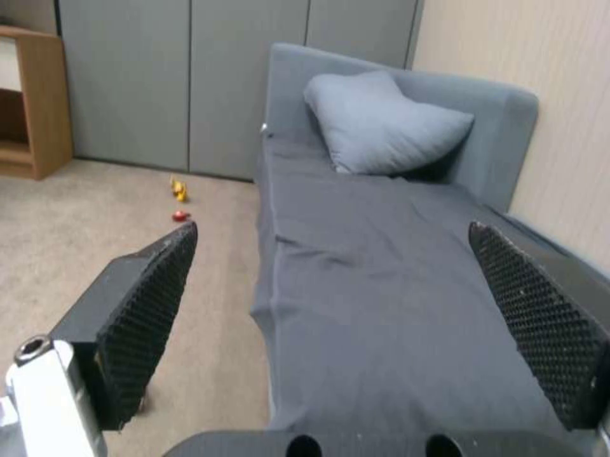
Check if pixel 221,394 is closer to camera than pixel 342,278.
No.
Which is farther away in this picture, pixel 316,353 or pixel 33,176? Answer in a sentence.
Of pixel 316,353 and pixel 33,176, the one farther from the camera is pixel 33,176.
I'd like the distance from the camera to pixel 312,77. Answer in a sentence.
Seen from the camera, pixel 312,77 lies at a depth of 58.5 in.
Camera-to-pixel 468,187 range? Answer in a sentence.
As far as I can tell, pixel 468,187 is 40.4 in from the camera.
Guess how far pixel 203,69 is from the lens. Tell me briefly.
Along the camera's viewing axis, pixel 203,69 is 60.0 in out.
Based on this photo, what's the distance between pixel 316,353 and pixel 33,176? Tell me briefly.
The Euclidean distance from pixel 316,353 to pixel 33,176 measures 59.9 in.
